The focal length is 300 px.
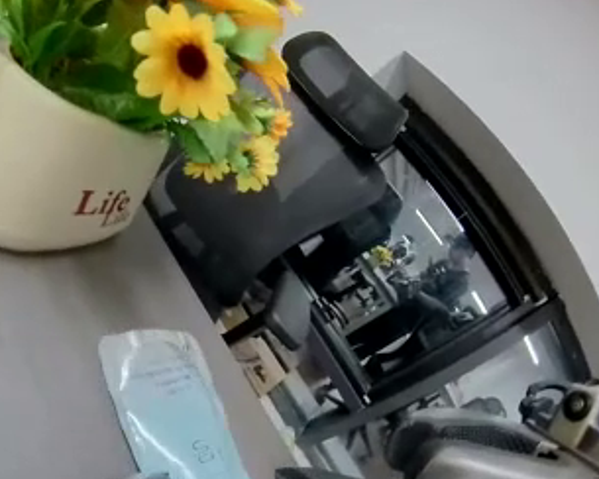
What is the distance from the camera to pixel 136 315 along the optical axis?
141mm

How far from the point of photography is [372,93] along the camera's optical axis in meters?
0.772

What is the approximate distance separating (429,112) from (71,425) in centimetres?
132.1

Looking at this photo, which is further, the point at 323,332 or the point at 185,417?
the point at 323,332

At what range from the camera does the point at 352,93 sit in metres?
0.773

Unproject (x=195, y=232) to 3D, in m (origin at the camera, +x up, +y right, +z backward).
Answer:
(0.027, -0.276, -0.779)

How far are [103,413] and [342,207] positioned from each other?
0.756 metres

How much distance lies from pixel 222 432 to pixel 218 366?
5.4 centimetres

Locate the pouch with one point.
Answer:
(187, 460)

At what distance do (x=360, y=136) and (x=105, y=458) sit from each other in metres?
0.809

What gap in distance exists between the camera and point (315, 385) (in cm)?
135.8

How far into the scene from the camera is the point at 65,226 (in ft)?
0.380

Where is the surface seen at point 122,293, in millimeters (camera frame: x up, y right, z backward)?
(-27, -97, -144)

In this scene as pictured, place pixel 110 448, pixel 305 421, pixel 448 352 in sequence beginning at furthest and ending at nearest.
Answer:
1. pixel 305 421
2. pixel 448 352
3. pixel 110 448

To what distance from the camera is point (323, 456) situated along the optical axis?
1.185 meters

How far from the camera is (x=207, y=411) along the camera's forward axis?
12.3 cm

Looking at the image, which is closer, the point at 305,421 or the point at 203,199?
the point at 203,199

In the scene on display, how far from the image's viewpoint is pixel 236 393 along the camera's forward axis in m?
0.168
